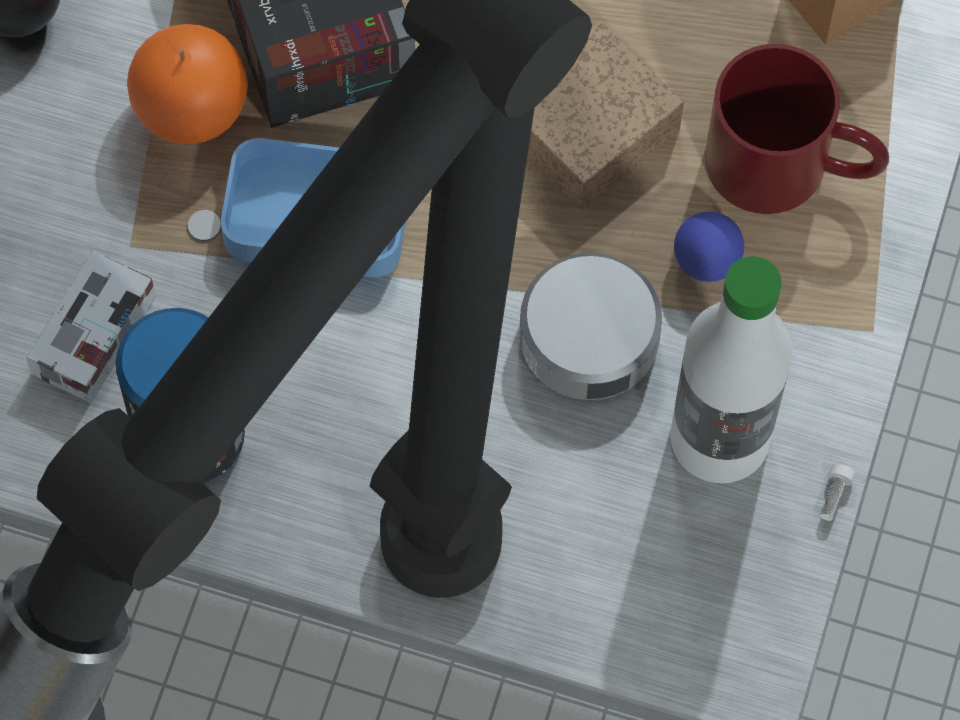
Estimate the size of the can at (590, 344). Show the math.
True size ≈ 8.8 cm
Edge pixels: (590, 253), (590, 399)
Size in the image = 399 − 253 = 146 px
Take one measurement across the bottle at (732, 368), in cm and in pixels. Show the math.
True size ≈ 5.8 cm
Edge pixels: (683, 356), (785, 382)
Size in the image = √((785 − 683)² + (382 − 356)²) = 105 px
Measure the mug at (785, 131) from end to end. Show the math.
True size ≈ 10.2 cm
Edge pixels: (752, 47), (810, 195)
Size in the image = √((810 − 752)² + (195 − 47)²) = 159 px
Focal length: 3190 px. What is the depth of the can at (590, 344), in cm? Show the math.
Distance from the camera = focal length × true size ÷ size in the image = 3190 × 8.8 ÷ 146 = 192.3 cm
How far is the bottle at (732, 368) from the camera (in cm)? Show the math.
Distance from the camera = focal length × true size ÷ size in the image = 3190 × 5.8 ÷ 105 = 176.2 cm
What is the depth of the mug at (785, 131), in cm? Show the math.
Distance from the camera = focal length × true size ÷ size in the image = 3190 × 10.2 ÷ 159 = 204.6 cm
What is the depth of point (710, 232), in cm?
191.5
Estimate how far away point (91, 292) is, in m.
1.915
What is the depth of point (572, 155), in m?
1.939
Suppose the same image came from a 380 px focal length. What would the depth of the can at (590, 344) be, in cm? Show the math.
Distance from the camera = focal length × true size ÷ size in the image = 380 × 8.8 ÷ 146 = 22.9 cm
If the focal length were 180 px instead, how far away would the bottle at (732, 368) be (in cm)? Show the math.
Distance from the camera = focal length × true size ÷ size in the image = 180 × 5.8 ÷ 105 = 9.9 cm
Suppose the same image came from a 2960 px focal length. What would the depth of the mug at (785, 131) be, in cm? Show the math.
Distance from the camera = focal length × true size ÷ size in the image = 2960 × 10.2 ÷ 159 = 189.9 cm
